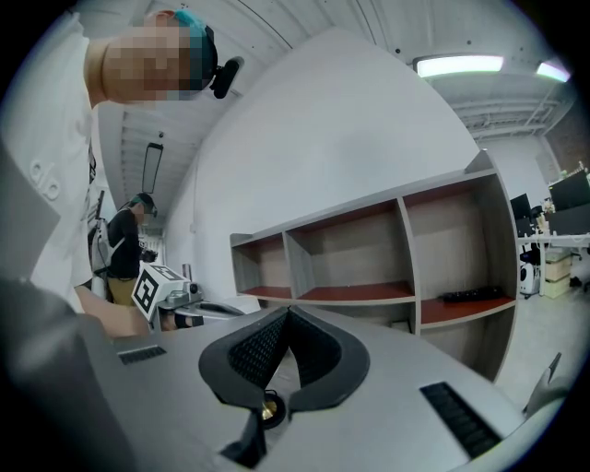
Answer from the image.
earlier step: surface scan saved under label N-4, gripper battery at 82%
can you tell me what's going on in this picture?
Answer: a wide fisheye view from a gripper shows its dark jaws over a grey surface, with an open shelving unit against a white wall and people in caps on the left.
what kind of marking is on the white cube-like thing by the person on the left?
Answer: it has a black and white square marker pattern, like a printed tag.
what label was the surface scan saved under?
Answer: N-4
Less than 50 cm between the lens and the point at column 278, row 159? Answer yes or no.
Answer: no
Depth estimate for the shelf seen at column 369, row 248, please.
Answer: 39.9 cm
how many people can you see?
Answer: two people
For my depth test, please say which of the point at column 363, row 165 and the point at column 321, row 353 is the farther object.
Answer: the point at column 363, row 165
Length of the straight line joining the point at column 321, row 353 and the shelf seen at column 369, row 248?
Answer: 39.4 cm
